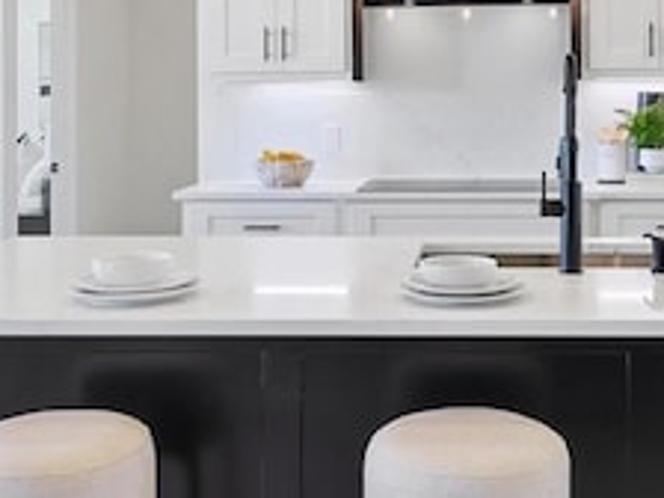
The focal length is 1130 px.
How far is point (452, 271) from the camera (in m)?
2.098
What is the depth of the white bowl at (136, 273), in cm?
210.5
